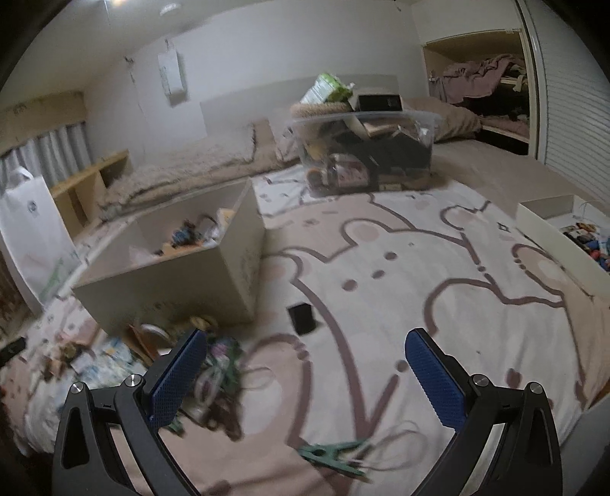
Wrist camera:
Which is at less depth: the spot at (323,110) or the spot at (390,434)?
The spot at (390,434).
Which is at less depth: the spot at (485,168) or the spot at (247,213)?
The spot at (247,213).
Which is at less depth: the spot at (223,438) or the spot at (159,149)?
The spot at (223,438).
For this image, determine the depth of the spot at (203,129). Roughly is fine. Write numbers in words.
One hundred ten centimetres.
